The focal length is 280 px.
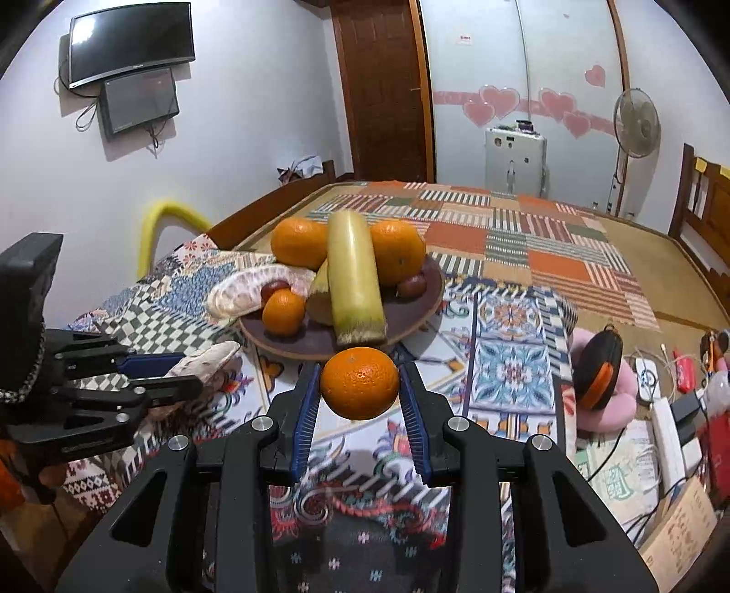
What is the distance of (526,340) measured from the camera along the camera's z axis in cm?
20.4

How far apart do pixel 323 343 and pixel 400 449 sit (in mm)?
100

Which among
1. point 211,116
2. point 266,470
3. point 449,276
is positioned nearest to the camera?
point 266,470

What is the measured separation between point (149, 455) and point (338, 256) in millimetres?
216

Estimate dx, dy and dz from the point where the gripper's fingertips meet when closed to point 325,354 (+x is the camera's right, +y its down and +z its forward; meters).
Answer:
(-0.023, -0.001, 0.065)

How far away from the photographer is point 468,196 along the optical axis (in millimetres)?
1035

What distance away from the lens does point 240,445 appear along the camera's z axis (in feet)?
0.216

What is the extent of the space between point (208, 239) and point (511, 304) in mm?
812

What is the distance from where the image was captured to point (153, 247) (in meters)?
1.089

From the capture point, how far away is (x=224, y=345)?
7.91 inches

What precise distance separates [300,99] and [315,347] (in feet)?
7.896

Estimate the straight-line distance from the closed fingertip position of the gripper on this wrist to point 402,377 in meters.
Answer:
0.028

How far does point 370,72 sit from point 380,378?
9.439 feet

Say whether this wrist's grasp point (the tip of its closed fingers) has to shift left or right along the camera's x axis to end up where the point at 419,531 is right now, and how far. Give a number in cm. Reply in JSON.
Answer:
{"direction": "right", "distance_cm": 3.2}

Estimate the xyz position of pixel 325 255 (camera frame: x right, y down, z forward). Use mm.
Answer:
(-32, -48, 284)

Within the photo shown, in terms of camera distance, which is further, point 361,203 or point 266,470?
point 361,203

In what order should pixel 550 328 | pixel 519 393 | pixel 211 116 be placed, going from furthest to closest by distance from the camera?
pixel 211 116 → pixel 550 328 → pixel 519 393

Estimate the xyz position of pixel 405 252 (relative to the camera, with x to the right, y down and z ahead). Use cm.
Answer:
(4.2, -4.3, 23.8)

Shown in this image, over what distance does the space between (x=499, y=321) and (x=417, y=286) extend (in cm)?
8.1

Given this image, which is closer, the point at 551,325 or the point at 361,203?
the point at 551,325

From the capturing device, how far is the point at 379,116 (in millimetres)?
2254

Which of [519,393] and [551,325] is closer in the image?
[519,393]

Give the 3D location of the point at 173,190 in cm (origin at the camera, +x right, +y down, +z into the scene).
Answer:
(-93.2, -57.0, 112.8)

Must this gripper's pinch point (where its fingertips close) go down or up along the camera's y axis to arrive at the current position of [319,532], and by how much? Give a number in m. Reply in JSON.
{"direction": "down", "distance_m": 0.087}

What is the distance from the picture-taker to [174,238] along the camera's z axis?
1201 millimetres

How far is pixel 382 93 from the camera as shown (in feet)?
6.846

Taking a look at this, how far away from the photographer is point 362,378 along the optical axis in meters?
0.106
